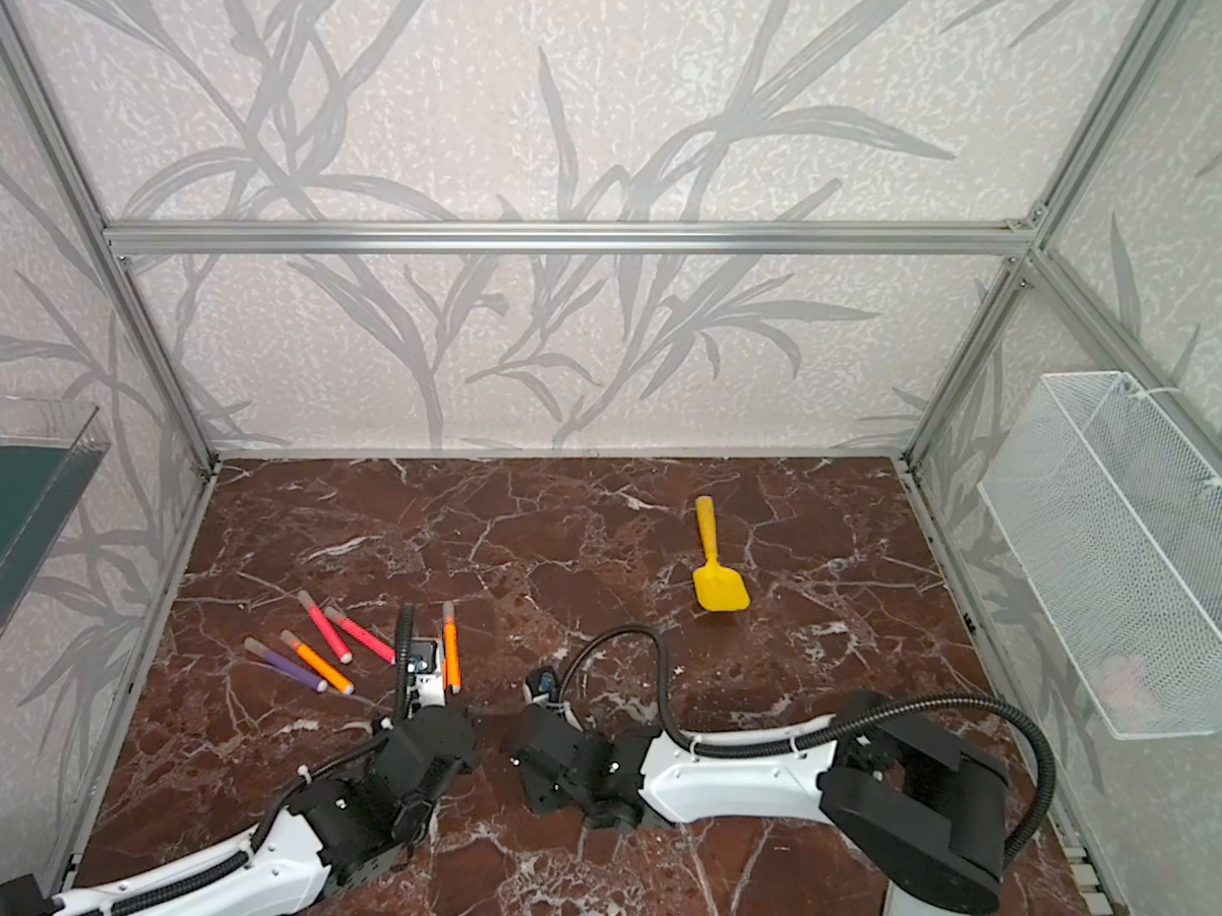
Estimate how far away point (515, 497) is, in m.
1.182
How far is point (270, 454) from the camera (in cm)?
124.4
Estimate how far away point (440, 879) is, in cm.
82.3
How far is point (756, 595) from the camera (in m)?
1.066
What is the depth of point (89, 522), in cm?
97.7
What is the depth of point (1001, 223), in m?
0.967
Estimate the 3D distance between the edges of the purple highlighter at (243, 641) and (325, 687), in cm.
13.7
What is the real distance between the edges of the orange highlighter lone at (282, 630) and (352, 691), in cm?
13.5
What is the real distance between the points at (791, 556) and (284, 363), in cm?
81.8
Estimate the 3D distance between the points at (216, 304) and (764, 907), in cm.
103.2
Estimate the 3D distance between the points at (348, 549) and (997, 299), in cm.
98.7
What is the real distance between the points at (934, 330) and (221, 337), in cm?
105.5
